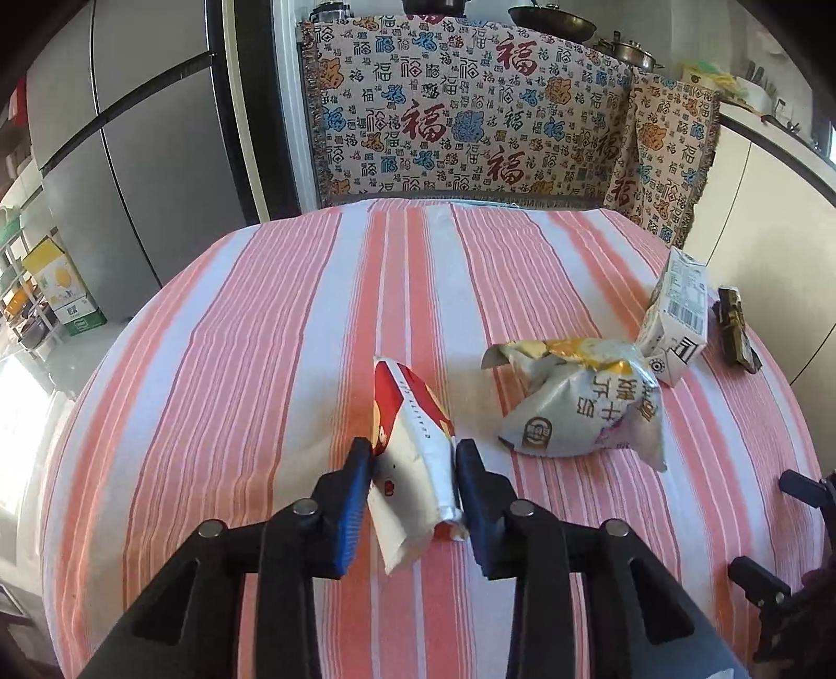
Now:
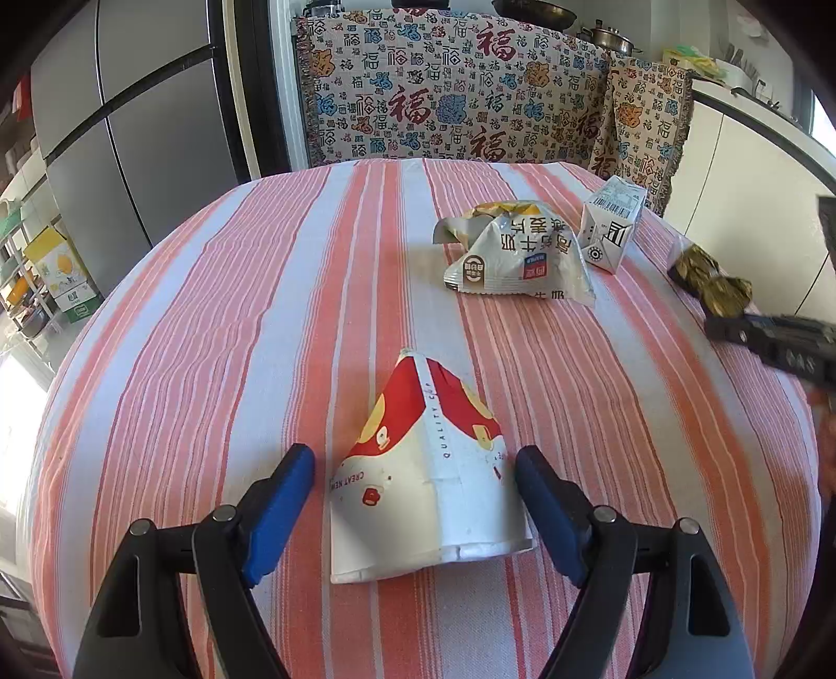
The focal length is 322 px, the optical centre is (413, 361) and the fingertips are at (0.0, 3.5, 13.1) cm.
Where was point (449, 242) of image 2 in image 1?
[499, 364]
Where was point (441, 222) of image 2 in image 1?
[493, 343]
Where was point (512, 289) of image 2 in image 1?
[578, 452]
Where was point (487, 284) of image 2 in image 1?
[551, 448]
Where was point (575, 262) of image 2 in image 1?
[657, 430]
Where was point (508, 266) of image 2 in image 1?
[581, 434]
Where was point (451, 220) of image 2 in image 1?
[509, 349]
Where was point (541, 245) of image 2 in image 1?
[623, 411]
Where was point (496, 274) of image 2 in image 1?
[565, 442]
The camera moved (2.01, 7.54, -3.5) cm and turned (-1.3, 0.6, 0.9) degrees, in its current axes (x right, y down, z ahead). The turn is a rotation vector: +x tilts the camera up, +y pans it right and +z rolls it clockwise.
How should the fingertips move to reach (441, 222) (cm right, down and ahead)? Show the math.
In image 1: (493, 343)
Lens distortion: too large to triangulate
Depth by eye ≈ 18.6 cm
Right of the camera ≈ 1.7 cm
Down from the camera ≈ -8.7 cm
Offset = (right, down, depth) − fingertips = (1.7, -8.7, 18.6) − (0.0, 3.5, 13.1) = (1.7, -12.2, 5.5) cm
Between the fingers? no
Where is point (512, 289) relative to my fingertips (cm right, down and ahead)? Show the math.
In image 1: (578, 452)
Lens distortion: too large to triangulate
Depth by eye ≈ 16.4 cm
Right of the camera ≈ 5.4 cm
Down from the camera ≈ -3.9 cm
Offset = (right, down, depth) − fingertips = (5.4, -3.9, 16.4) − (0.0, 3.5, 13.1) = (5.4, -7.4, 3.3) cm
Between the fingers? no
